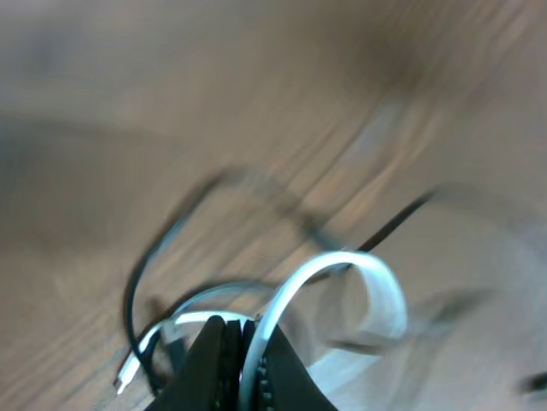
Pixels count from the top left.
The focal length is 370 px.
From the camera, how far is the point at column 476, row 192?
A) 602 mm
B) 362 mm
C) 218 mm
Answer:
B)
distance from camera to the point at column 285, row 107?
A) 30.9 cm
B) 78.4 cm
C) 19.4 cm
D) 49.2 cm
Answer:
A)
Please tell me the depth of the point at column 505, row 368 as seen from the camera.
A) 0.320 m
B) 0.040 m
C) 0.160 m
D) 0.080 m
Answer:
A)
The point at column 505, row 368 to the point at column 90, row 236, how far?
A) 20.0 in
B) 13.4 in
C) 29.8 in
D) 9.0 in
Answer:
B)
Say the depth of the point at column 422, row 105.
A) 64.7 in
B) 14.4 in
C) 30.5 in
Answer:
B)
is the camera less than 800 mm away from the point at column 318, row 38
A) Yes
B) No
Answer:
A)
